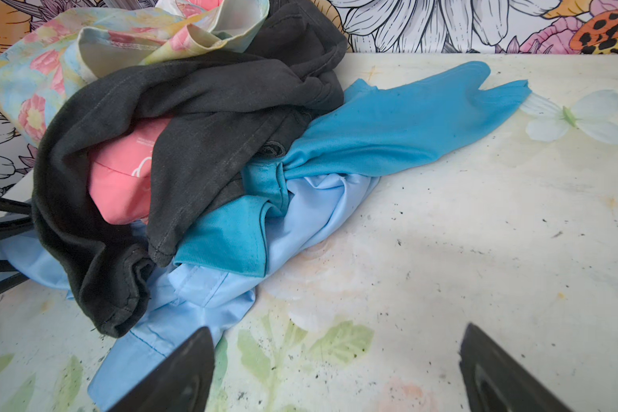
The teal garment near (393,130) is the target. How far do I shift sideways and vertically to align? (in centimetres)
Jog 5.9 centimeters to the right and 1.6 centimeters up.
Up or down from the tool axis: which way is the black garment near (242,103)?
To aim directly at the black garment near (242,103), the end effector must shift, in its own frame, up.
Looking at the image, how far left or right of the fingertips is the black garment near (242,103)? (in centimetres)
Should be 8.4 centimeters to the left.
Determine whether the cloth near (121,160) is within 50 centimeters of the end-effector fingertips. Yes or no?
yes
